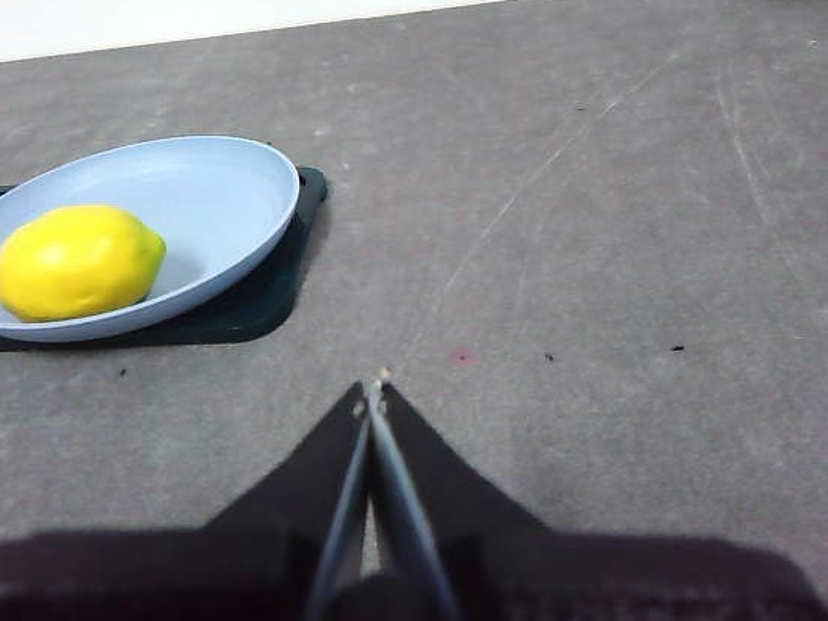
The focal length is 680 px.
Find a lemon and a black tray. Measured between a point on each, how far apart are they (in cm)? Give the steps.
Lemon: pixel (79, 262), depth ≈ 31.5 cm
Black tray: pixel (257, 304), depth ≈ 34.5 cm
Difference in the image plane ≈ 8.0 cm
Depth difference = 34.5 − 31.5 = 3.0 cm
Total distance = √(difference in the image plane² + depth difference²) = √(8.0² + 3.0²) = 8.5 cm
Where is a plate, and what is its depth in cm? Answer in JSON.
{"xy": [216, 195], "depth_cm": 42.9}
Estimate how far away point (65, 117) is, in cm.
62.0
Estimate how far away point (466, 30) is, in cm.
66.4
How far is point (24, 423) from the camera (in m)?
0.31
